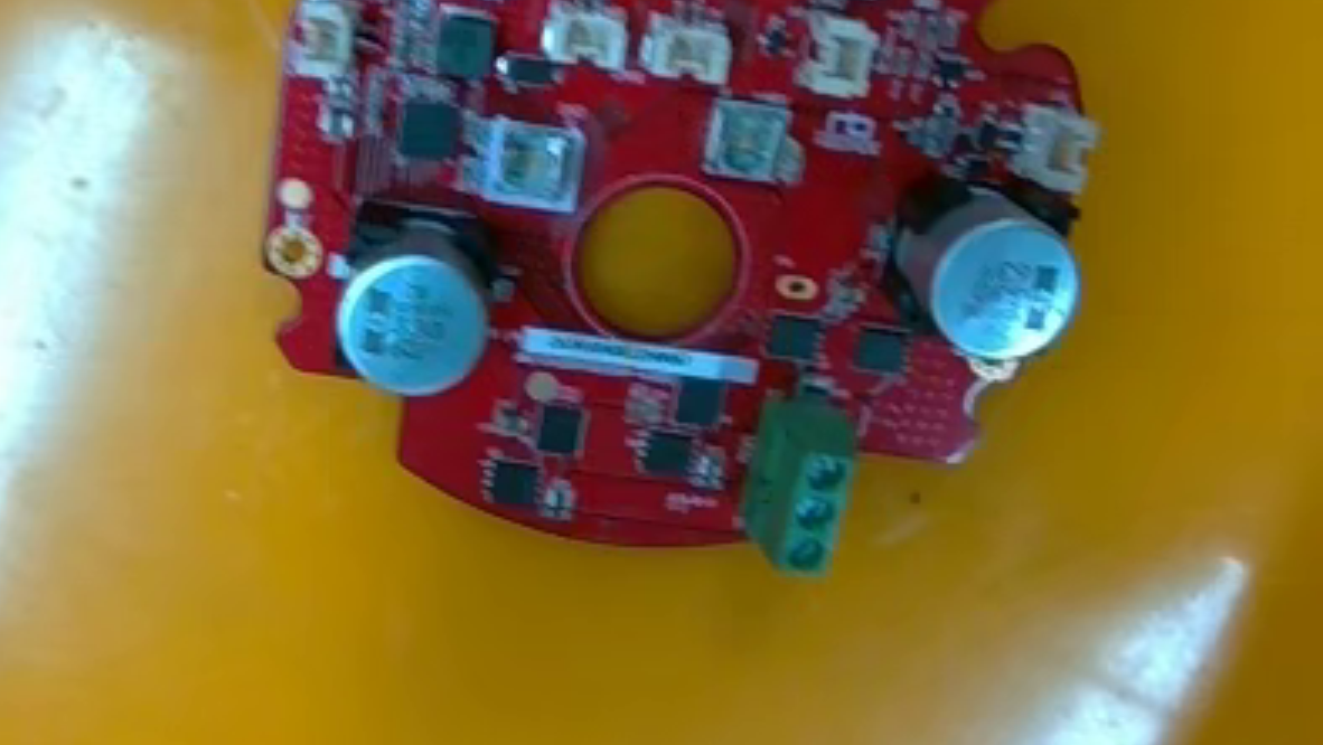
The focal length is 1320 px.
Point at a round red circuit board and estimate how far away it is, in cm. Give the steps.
Location: (673, 176)
Edge pixels: (279, 101), (1076, 223)
Apparent span = √((1076 − 279)² + (223 − 101)²) = 806 px
Physical span ≈ 8.9 cm
Distance from the camera = focal length × physical span ÷ apparent span = 1320 × 8.9 ÷ 806 = 14.6 cm
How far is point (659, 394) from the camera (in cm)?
15.9
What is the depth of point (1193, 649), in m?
0.169
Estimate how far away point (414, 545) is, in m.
0.166
